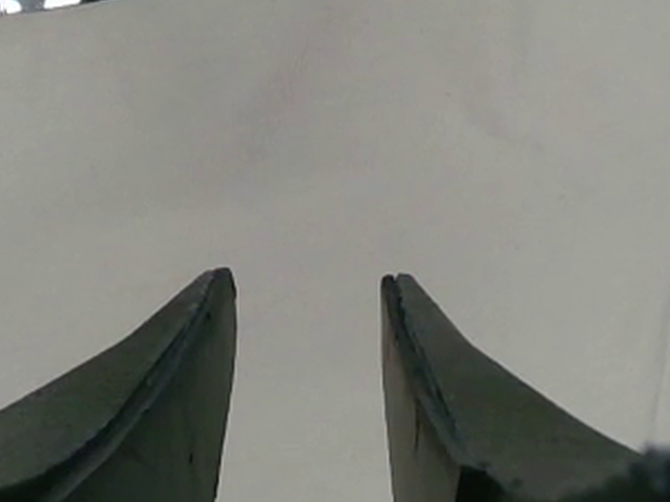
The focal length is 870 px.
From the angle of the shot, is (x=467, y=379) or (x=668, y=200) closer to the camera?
(x=467, y=379)

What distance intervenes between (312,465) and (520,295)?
111mm

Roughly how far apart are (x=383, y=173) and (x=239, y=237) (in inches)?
2.13

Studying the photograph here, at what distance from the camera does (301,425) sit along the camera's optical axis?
1.161ft

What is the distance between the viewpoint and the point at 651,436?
412 mm

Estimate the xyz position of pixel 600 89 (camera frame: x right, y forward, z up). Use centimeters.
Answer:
(9.4, 30.4, 5.7)

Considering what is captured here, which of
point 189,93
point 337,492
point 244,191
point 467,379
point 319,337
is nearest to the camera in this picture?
point 467,379

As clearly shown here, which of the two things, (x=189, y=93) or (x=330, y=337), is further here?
(x=330, y=337)

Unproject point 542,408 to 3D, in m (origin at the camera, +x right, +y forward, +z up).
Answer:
(0.021, 0.089, -0.016)

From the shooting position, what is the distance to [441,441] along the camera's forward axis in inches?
3.17

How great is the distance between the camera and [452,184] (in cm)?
31.0

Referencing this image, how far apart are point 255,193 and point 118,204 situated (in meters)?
0.04

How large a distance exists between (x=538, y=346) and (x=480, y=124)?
10.9 cm

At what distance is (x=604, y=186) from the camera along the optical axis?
0.33 m

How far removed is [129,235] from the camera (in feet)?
0.95

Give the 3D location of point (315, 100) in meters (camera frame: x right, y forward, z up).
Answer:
(-0.006, 0.280, 0.049)

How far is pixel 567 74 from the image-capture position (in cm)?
29.7

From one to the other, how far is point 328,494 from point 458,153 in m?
0.16

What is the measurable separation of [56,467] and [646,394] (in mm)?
368

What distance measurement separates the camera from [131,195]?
0.28 meters

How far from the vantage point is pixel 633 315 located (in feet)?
1.21

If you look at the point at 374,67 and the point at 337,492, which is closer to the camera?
the point at 374,67

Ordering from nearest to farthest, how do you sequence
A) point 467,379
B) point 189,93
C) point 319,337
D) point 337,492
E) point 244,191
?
point 467,379 < point 189,93 < point 244,191 < point 319,337 < point 337,492
